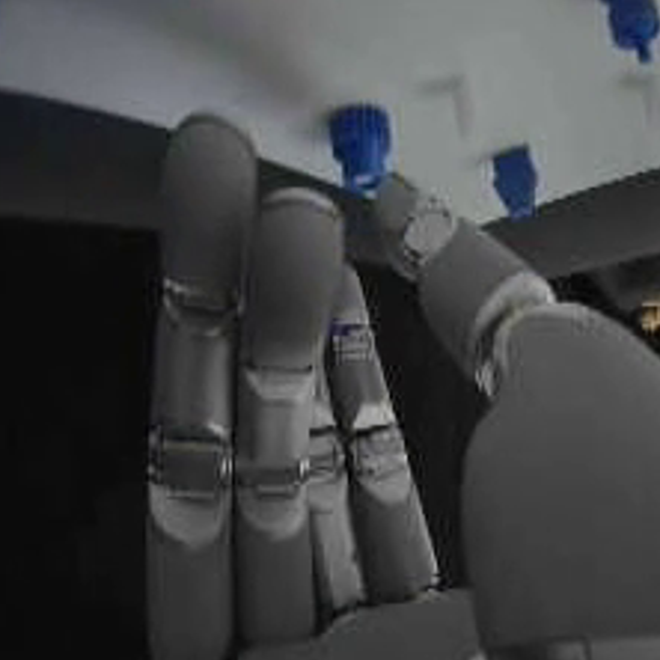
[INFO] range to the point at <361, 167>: 135 mm
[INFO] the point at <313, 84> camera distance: 119 mm
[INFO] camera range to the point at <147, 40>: 91 mm
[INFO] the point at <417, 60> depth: 111 mm
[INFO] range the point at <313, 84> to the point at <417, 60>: 32 mm
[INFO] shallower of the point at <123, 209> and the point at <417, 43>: the point at <417, 43>
